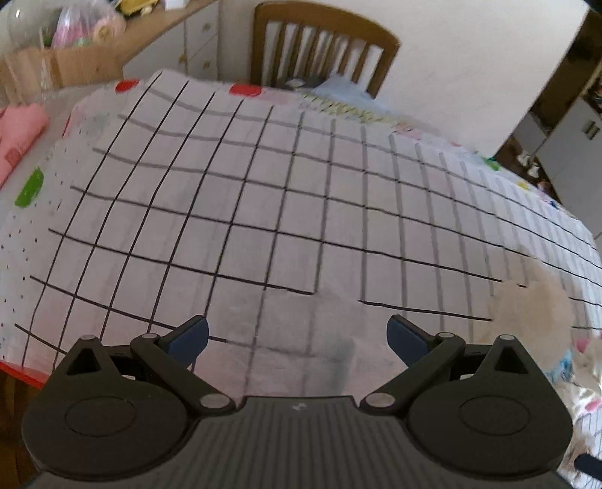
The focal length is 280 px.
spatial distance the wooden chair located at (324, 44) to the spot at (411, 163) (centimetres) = 69.5
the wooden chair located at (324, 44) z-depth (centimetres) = 72.1
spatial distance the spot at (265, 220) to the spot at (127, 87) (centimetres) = 31.3
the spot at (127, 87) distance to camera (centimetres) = 30.2
